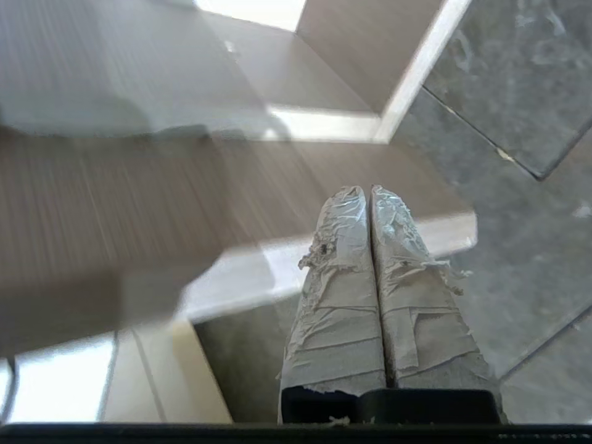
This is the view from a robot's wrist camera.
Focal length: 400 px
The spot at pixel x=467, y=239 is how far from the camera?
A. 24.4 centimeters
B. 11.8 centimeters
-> A. 24.4 centimeters
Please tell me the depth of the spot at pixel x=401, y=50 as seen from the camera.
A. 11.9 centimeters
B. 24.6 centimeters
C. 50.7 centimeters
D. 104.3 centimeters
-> B. 24.6 centimeters
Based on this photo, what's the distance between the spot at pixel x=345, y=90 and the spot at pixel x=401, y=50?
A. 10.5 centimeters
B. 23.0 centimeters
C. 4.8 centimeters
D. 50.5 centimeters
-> C. 4.8 centimeters
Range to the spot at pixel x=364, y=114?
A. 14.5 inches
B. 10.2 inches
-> B. 10.2 inches
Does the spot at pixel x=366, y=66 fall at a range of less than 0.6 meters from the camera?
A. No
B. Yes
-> B. Yes
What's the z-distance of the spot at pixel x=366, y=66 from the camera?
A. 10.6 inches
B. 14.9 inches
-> A. 10.6 inches
